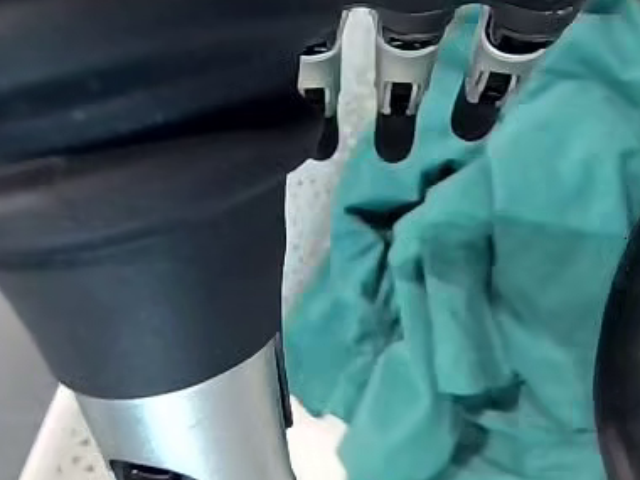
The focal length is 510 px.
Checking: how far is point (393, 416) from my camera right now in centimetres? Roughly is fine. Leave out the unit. 26
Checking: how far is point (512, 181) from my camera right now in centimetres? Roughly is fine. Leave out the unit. 25
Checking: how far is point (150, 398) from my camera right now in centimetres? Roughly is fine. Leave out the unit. 7
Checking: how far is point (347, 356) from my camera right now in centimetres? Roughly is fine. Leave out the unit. 29
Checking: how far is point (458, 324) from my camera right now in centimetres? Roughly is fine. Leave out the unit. 24
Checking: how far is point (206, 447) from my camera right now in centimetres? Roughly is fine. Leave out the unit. 7
